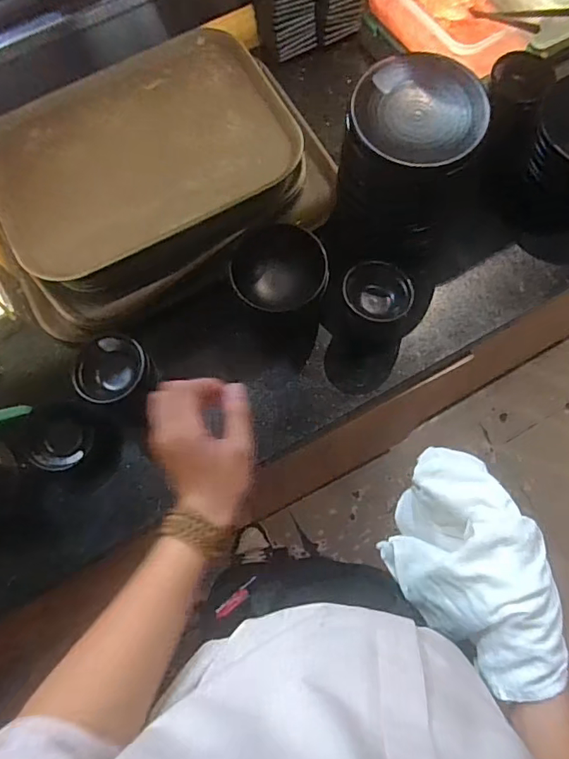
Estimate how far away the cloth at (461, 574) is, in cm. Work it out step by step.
Endpoints: (401, 493), (567, 685)
Physical size ≈ 25.7 cm
Size in the image = √((567 - 401)² + (685 - 493)²) = 254 px
Focal length ≈ 490 px
Distance from the camera = focal length × physical size / size in the image = 490 × 25.7 / 254 = 49.6 cm
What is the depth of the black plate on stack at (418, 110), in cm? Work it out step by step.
Endpoints: (348, 110), (490, 110)
Physical size ≈ 14.6 cm
Size in the image = 490 - 348 = 142 px
Distance from the camera = focal length × physical size / size in the image = 490 × 14.6 / 142 = 50.4 cm
